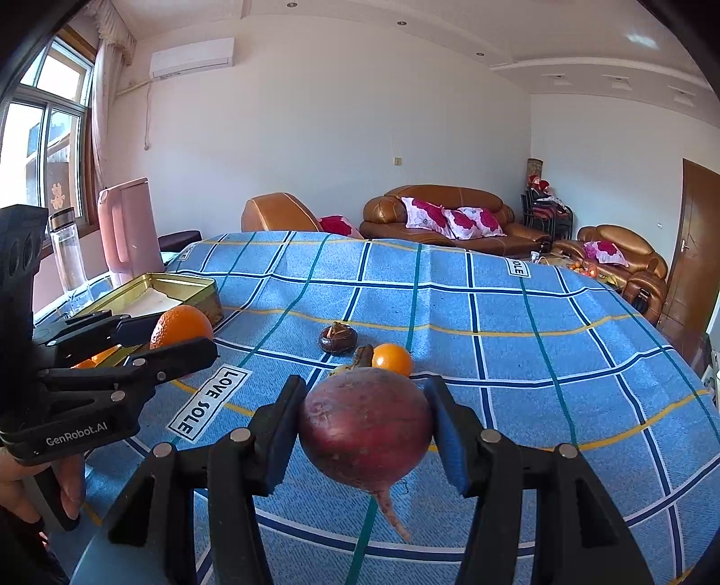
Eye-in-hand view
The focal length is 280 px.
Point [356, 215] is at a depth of 107.4 inches.
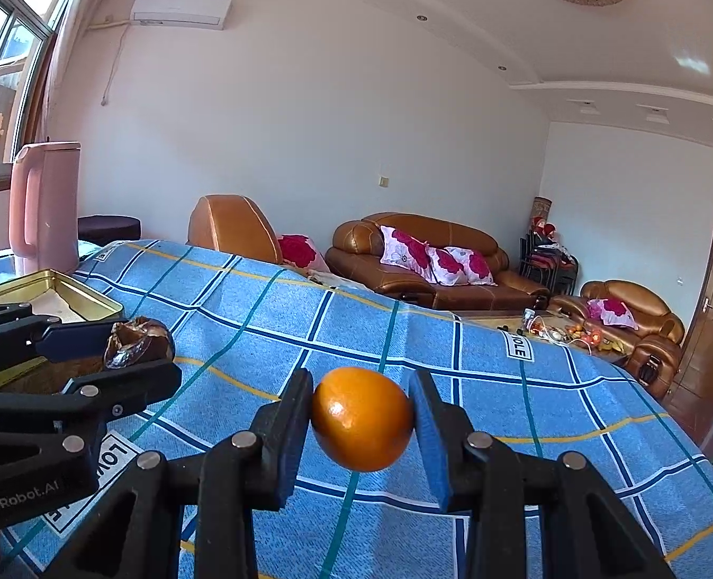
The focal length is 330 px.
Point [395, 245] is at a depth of 97.1 inches.
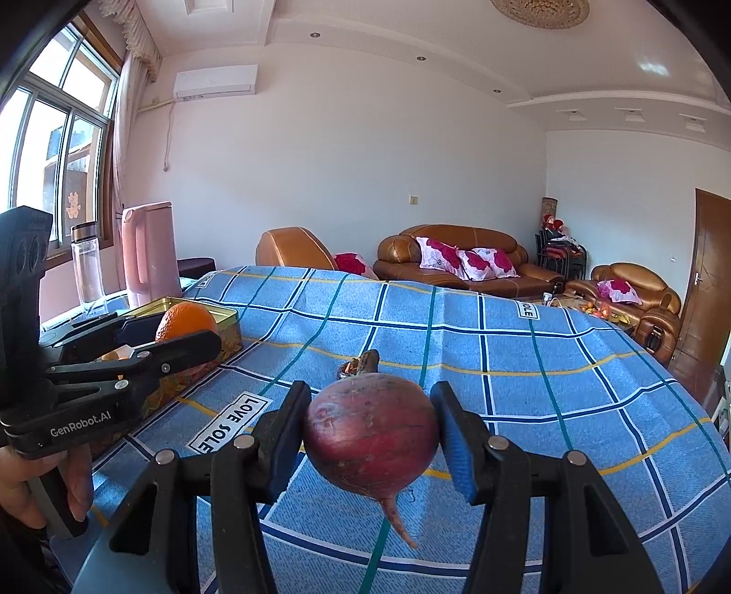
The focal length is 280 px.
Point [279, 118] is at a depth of 80.2 inches.
